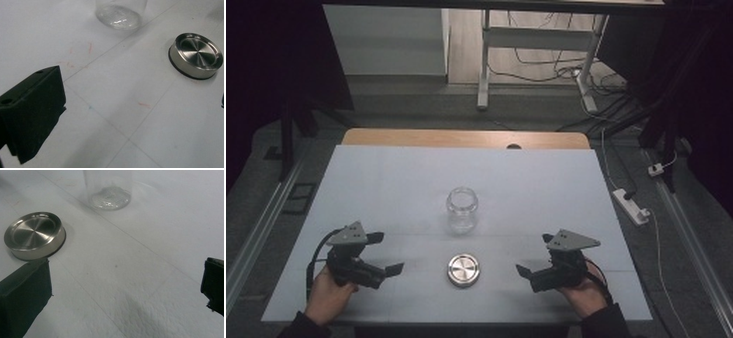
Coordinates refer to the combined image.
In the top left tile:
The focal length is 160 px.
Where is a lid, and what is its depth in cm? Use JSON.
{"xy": [195, 55], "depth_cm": 21.4}
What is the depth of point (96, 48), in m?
0.208
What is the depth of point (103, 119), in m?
0.156
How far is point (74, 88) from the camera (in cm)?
16.9
